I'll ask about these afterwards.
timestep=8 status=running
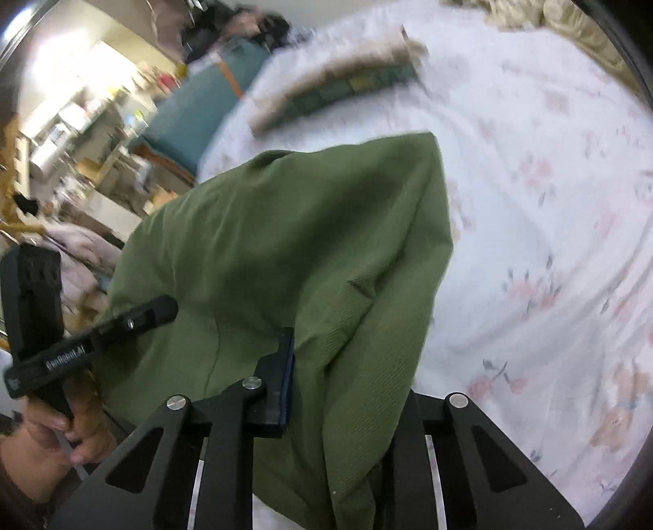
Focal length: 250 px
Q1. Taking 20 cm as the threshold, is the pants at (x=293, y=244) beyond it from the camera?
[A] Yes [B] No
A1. [B]

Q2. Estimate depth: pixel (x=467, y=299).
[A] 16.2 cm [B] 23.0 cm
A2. [A]

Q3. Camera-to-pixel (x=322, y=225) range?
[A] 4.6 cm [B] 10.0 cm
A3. [B]

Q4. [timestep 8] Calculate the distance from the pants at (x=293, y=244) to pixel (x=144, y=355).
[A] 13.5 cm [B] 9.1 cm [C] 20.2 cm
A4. [A]

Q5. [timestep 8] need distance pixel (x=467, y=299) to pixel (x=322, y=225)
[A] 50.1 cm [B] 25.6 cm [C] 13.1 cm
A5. [C]

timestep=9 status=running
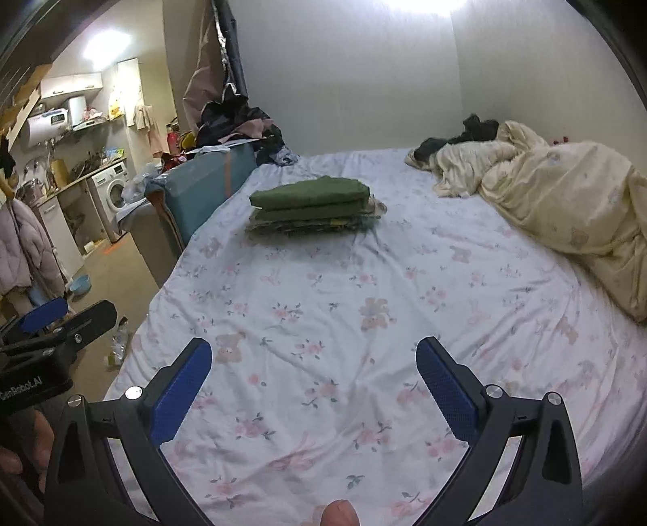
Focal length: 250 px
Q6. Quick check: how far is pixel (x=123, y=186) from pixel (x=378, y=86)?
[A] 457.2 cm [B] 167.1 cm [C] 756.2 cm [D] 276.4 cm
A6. [D]

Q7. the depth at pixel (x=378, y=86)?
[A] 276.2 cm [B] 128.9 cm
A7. [B]

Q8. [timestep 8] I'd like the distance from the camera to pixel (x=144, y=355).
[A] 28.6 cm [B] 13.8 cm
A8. [B]

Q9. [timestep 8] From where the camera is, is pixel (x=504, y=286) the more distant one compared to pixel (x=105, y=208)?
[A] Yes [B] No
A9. [B]

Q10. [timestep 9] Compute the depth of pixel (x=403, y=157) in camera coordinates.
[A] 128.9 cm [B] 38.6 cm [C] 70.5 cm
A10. [A]

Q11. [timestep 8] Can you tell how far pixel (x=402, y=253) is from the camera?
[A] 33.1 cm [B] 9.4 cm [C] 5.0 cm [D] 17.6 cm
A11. [B]

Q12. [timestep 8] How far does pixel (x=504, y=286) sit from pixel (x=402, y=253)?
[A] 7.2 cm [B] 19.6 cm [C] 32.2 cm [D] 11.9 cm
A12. [D]

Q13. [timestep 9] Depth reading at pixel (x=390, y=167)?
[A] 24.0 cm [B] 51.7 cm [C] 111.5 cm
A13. [C]

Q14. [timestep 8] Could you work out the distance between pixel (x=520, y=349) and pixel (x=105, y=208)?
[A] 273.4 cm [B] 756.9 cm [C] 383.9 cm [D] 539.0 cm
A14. [A]

